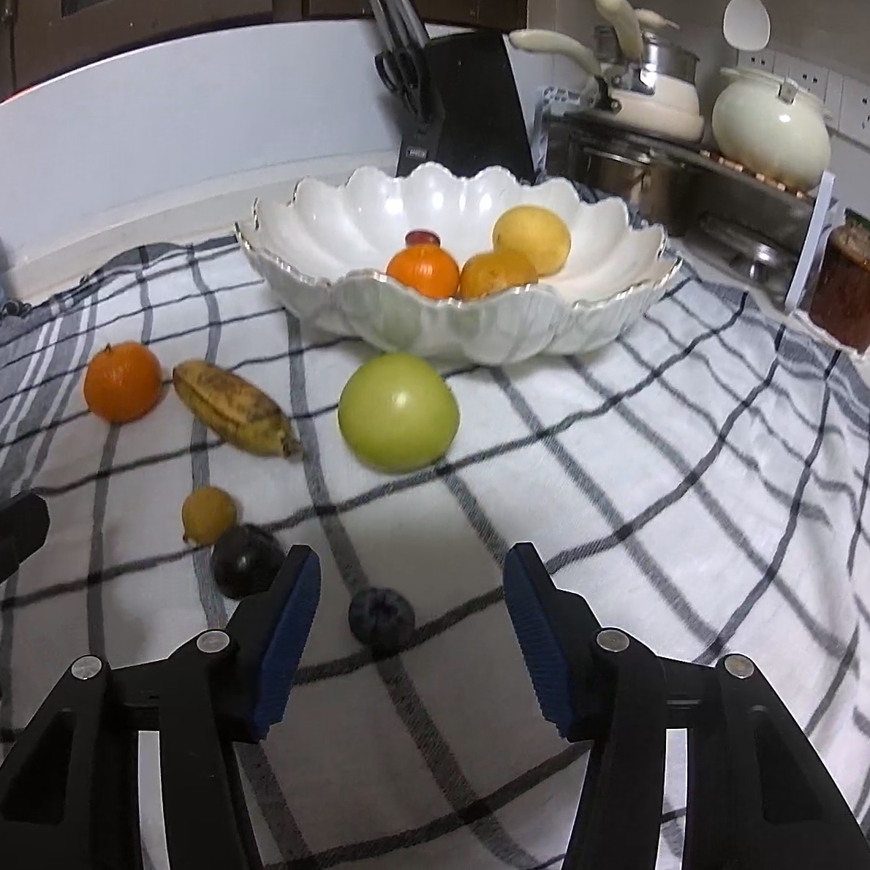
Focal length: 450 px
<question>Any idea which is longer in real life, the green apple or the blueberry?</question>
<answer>The green apple.</answer>
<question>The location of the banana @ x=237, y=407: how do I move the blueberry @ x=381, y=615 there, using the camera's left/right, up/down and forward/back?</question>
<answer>67 millimeters to the left / 68 millimeters up / 55 millimeters forward.</answer>
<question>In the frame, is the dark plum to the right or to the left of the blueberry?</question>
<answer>Left.</answer>
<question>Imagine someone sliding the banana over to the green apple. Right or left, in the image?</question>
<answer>Right.</answer>
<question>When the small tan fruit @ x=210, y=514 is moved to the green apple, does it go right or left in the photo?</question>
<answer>Right.</answer>
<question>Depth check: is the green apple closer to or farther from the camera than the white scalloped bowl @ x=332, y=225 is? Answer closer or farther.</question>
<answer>Closer.</answer>
